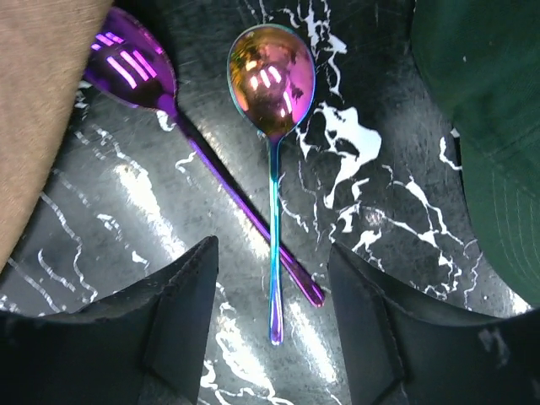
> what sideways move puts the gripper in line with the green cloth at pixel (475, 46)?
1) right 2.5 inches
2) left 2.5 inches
1)
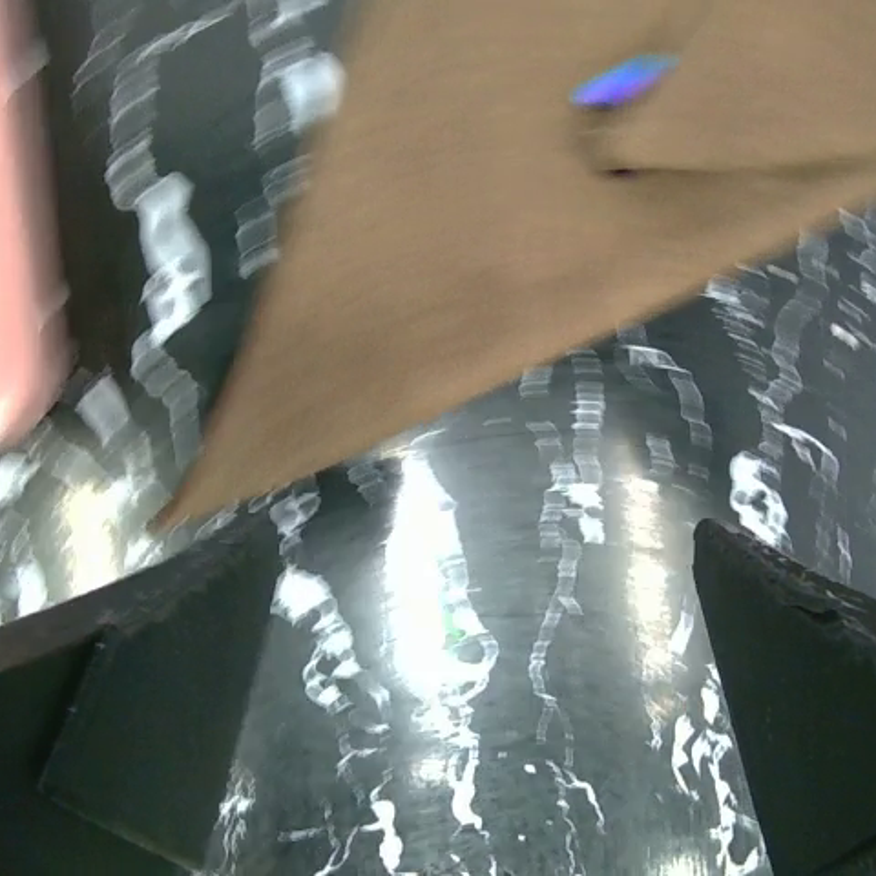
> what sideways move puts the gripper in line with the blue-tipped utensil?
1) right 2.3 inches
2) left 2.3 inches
1)
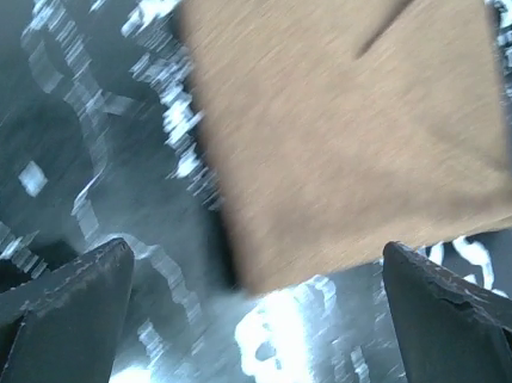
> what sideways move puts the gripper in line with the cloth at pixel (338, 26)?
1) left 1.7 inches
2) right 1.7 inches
2)
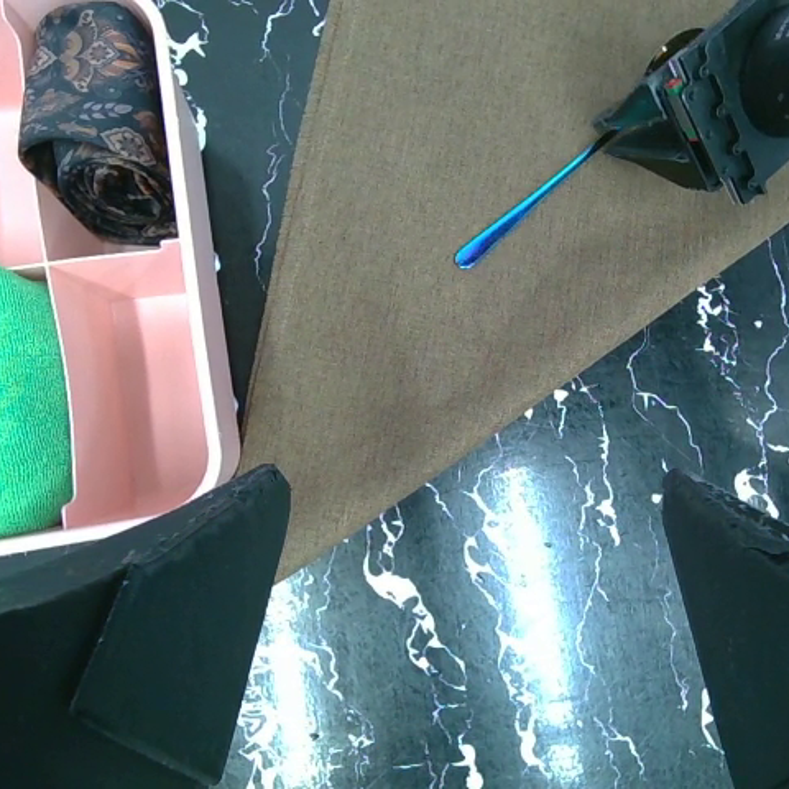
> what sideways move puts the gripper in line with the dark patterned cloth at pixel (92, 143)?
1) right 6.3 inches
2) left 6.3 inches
2)
